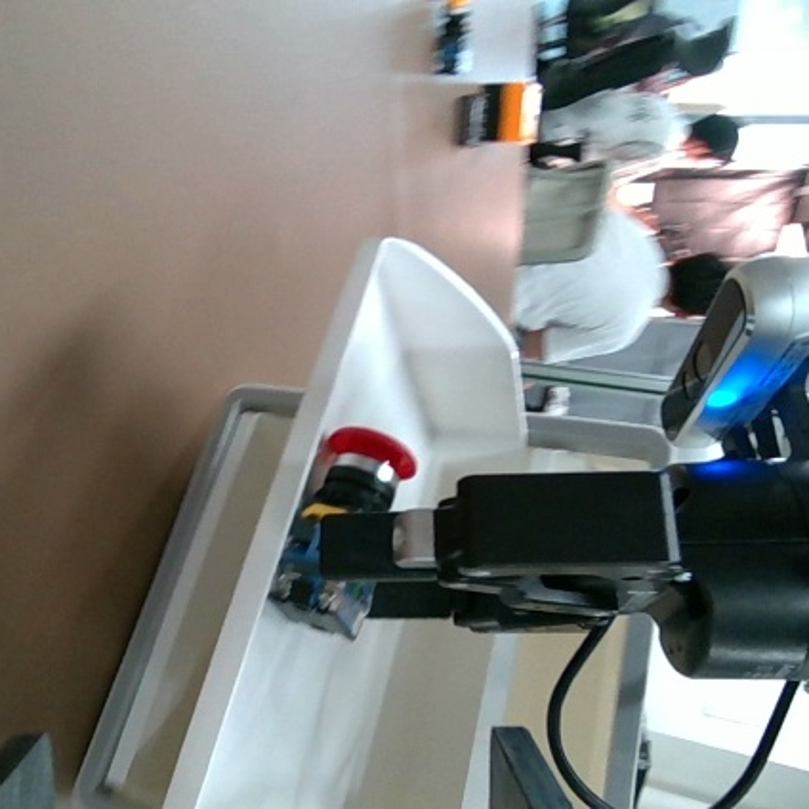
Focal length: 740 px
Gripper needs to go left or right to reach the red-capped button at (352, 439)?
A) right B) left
A
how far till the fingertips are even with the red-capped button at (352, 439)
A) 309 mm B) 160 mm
B
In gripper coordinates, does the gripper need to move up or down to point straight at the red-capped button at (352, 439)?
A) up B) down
A
